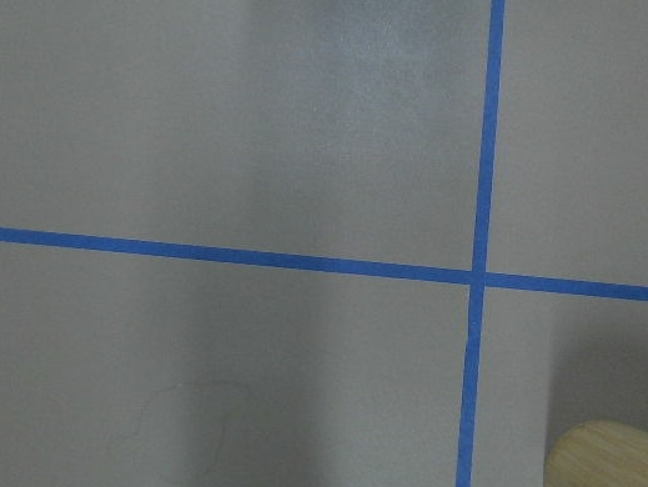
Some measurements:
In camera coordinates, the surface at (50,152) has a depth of 43.1 cm.
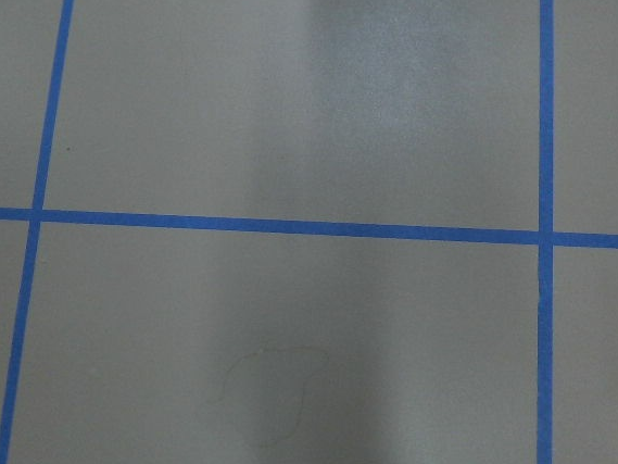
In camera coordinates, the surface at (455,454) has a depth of 35.0 cm.
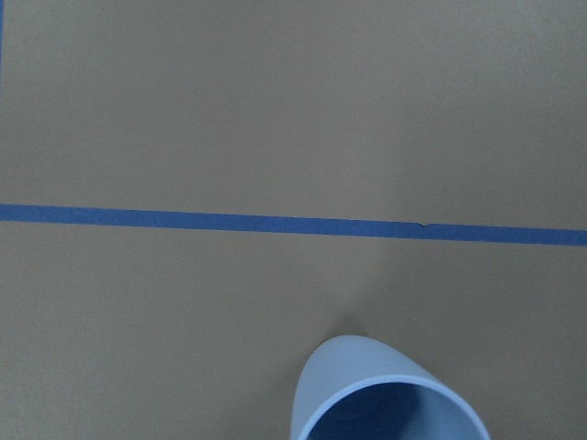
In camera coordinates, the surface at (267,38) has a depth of 26.1 cm.
